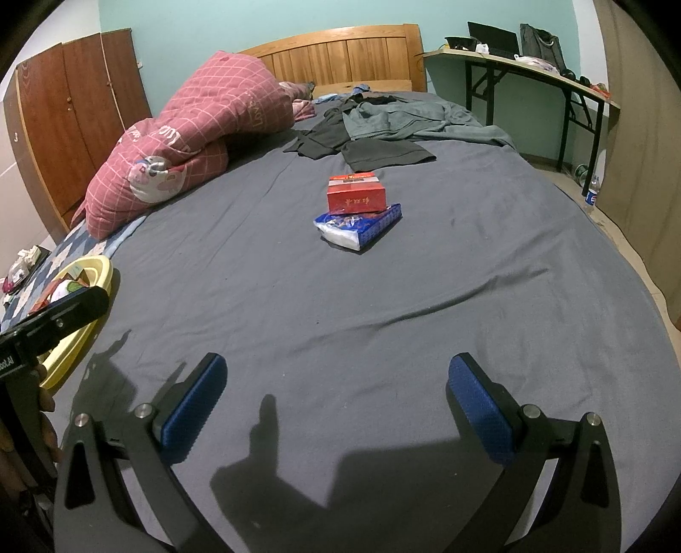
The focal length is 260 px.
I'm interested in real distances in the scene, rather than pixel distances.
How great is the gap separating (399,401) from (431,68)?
5.815 ft

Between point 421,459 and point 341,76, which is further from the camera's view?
point 341,76

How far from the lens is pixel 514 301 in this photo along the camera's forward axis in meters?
0.160

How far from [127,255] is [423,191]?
1.562 feet

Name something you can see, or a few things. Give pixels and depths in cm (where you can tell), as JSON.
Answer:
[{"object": "desk", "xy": [532, 72]}, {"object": "blue tissue pack", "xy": [360, 226], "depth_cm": 22.8}, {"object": "red box", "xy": [356, 195], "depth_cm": 23.8}, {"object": "wardrobe", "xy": [72, 119]}]

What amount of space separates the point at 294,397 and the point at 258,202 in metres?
0.298

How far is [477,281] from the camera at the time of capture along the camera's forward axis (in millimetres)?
181

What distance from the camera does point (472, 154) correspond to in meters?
0.381

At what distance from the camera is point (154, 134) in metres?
0.380

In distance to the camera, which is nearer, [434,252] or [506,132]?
[434,252]

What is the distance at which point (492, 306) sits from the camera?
162 millimetres

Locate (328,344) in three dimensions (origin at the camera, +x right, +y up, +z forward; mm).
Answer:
(-6, -42, 169)

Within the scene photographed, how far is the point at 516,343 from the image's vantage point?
138 millimetres

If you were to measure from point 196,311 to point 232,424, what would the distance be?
0.401ft

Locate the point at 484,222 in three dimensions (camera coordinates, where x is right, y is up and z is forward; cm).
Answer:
(15.2, 6.1, 23.5)

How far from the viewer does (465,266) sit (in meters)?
0.196

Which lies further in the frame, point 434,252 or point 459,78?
point 459,78

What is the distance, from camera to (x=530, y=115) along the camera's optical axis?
45.16 inches
